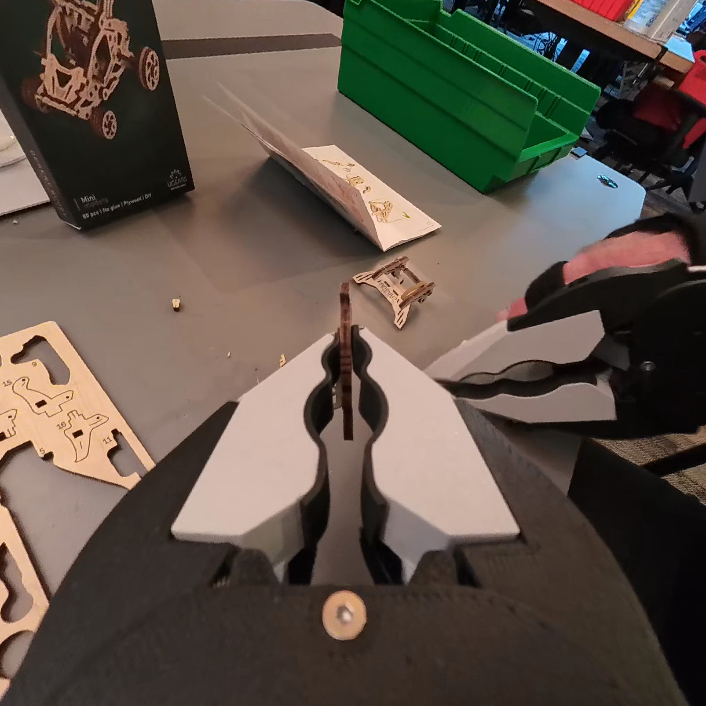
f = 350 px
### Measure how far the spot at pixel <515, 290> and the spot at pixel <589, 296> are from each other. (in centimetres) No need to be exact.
18

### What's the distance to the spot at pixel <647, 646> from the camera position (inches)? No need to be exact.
2

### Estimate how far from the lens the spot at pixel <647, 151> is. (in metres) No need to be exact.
1.89

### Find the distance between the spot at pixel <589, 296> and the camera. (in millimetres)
168

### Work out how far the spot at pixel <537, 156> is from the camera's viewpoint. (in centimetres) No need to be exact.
43

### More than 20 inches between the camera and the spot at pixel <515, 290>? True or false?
False

